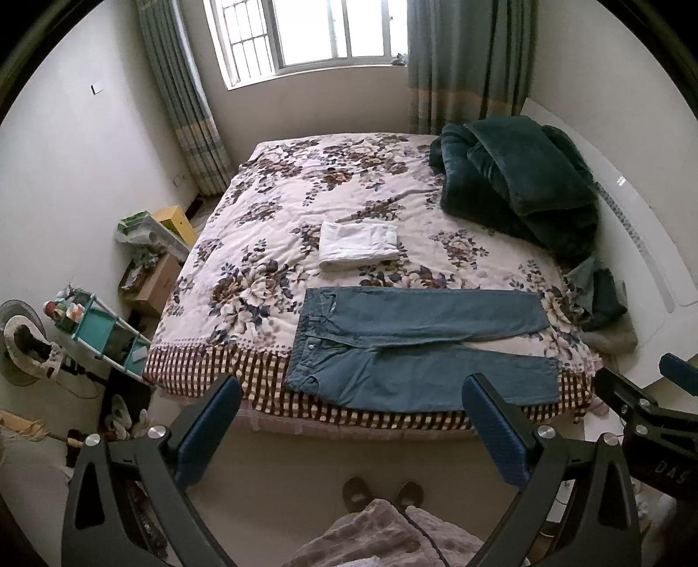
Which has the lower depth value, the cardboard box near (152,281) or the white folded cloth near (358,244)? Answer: white folded cloth
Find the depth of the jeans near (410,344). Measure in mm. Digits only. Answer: 743
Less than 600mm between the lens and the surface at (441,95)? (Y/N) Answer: N
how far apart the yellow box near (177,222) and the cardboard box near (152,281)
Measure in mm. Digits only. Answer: 520
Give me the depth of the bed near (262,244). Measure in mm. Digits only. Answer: 1038
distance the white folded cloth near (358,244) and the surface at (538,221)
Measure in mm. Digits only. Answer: 762
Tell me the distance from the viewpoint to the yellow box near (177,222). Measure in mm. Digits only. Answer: 1679
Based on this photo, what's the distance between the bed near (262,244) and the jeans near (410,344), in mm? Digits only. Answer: 702
